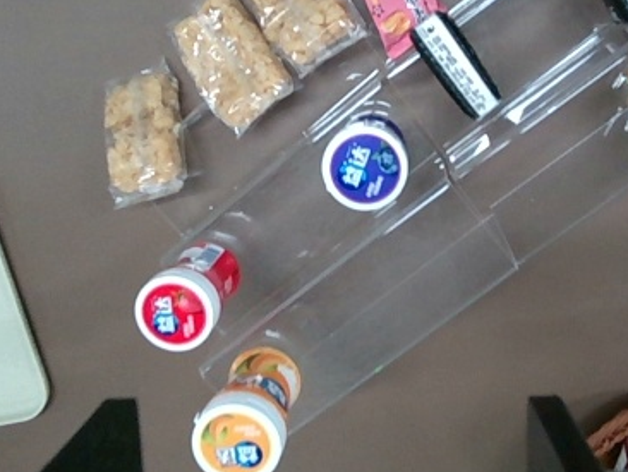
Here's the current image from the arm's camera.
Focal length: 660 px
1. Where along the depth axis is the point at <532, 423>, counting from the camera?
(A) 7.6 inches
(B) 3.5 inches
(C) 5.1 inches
C
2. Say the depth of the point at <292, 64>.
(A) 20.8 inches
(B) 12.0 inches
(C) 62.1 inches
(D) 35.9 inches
A
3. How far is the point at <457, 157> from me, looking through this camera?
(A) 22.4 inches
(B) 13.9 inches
A
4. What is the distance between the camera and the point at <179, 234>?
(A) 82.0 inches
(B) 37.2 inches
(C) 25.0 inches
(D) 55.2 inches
C
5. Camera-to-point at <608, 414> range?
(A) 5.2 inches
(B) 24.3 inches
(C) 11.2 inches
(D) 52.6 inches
B
